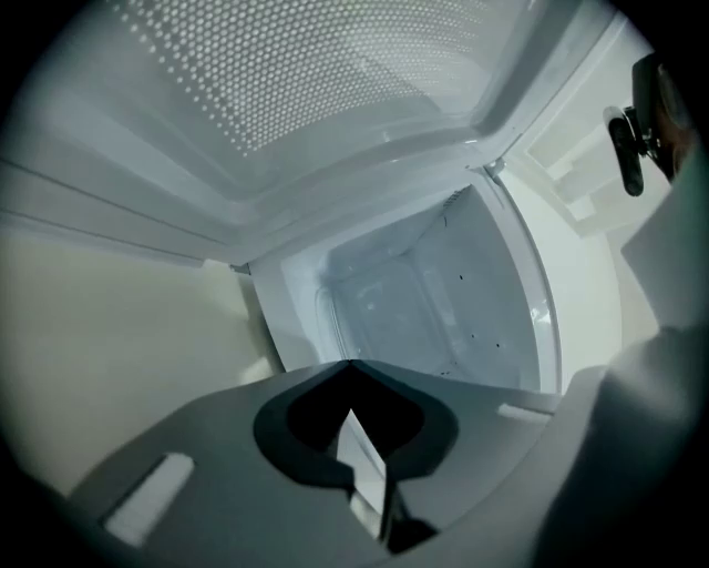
pixel (x=388, y=212) rearward offset from pixel (x=444, y=391) ... 60 millimetres
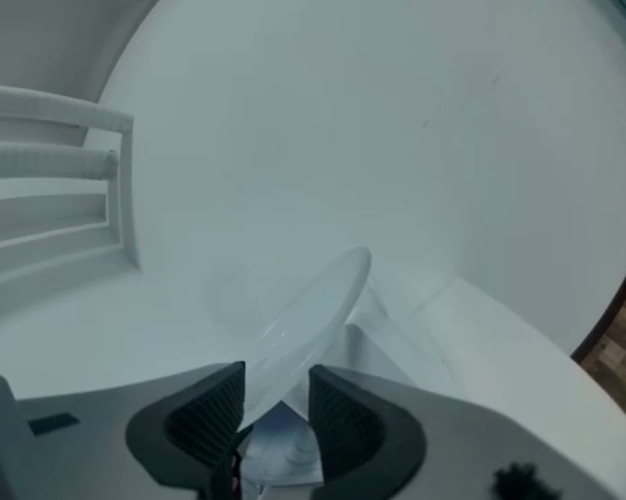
pixel (x=114, y=141) rearward offset from pixel (x=423, y=122) ... 190 millimetres
